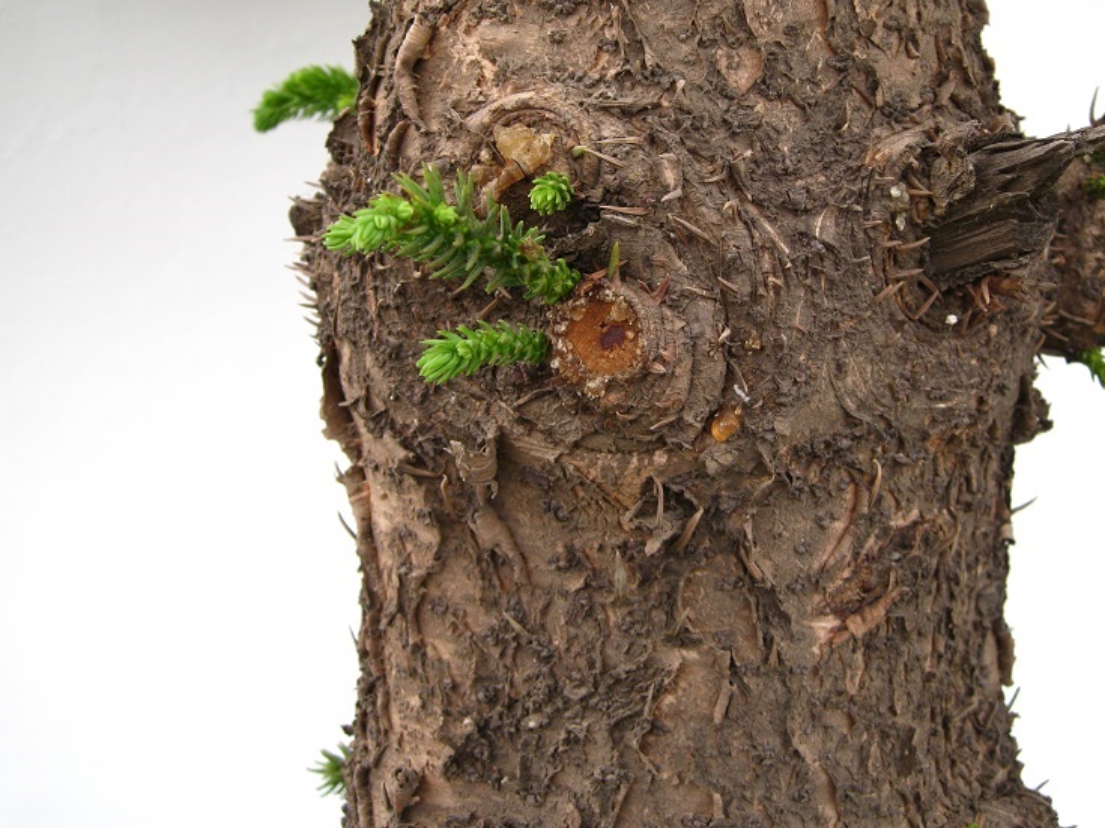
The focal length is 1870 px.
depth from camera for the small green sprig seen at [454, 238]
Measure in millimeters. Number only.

449

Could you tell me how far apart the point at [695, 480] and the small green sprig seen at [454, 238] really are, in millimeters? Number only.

104

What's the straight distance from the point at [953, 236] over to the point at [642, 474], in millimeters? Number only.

108

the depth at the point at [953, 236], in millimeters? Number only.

515

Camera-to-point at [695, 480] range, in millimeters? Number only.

507

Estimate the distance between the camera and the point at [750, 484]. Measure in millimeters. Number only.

509

